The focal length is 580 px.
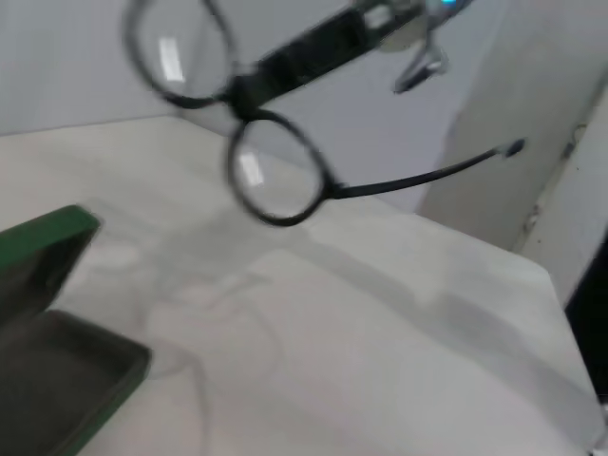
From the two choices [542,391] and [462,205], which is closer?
[542,391]

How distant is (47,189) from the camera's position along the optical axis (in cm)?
49.8

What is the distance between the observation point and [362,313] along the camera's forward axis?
47.6 cm

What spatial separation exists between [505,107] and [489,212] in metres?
0.352

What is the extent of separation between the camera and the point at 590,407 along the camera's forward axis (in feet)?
1.493

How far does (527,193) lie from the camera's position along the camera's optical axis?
1928 millimetres

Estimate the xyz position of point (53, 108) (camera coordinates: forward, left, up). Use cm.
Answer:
(62.4, 26.1, 13.0)

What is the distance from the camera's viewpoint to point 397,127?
812 millimetres

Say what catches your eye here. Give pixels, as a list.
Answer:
- glasses [275,177]

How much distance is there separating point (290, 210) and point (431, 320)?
0.222 metres

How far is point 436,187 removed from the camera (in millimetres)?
1918

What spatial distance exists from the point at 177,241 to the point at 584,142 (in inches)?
66.55

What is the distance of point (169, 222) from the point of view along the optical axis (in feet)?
1.705

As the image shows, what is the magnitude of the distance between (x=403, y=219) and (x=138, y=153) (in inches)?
13.84

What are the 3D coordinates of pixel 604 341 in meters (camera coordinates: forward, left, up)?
(1.050, -0.551, -0.200)

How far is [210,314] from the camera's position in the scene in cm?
39.8

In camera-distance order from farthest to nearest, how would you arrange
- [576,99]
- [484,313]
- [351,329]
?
[576,99] → [484,313] → [351,329]

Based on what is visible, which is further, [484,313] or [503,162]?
[503,162]
